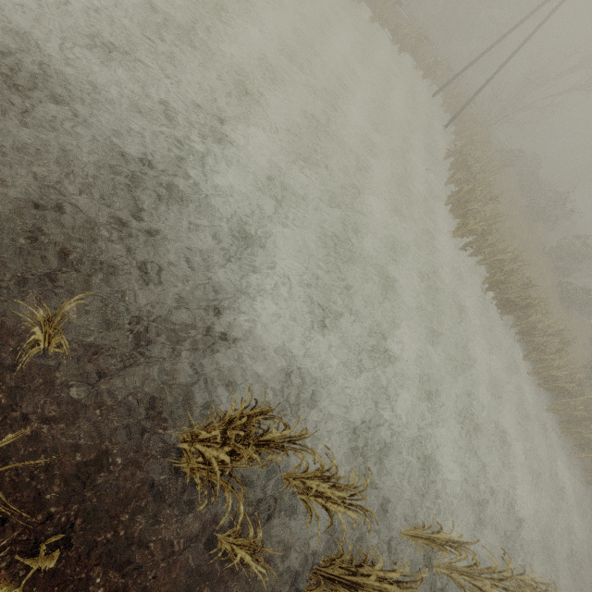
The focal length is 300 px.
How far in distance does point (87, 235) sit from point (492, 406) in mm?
13570

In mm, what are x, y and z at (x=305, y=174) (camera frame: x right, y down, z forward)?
(301, -3772, 9180)

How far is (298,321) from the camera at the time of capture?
6.73m

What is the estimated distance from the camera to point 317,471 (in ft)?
14.4

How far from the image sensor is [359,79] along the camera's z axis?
15.8m

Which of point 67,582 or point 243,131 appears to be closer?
point 67,582

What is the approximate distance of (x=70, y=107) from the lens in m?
5.19

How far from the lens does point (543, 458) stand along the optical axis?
485 inches

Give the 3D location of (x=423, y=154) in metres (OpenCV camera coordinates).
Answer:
(7.53, -8.41, 17.53)

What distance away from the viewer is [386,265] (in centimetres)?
1023

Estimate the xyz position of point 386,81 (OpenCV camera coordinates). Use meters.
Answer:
(5.69, -13.51, 18.67)

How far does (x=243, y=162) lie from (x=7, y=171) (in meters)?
4.64

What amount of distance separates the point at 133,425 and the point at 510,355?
16.2m

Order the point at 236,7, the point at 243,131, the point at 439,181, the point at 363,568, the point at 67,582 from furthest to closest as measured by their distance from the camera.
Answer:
the point at 439,181 → the point at 236,7 → the point at 243,131 → the point at 363,568 → the point at 67,582

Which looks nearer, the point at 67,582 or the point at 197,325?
the point at 67,582

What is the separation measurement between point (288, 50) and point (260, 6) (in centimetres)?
198

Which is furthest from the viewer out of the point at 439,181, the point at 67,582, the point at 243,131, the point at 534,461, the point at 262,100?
the point at 439,181

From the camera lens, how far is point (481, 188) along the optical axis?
1614 centimetres

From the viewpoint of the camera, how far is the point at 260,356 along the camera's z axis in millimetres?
5750

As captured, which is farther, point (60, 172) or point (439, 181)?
point (439, 181)

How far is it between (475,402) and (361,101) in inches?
567

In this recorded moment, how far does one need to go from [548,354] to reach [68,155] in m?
19.0

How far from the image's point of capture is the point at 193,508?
4145 millimetres
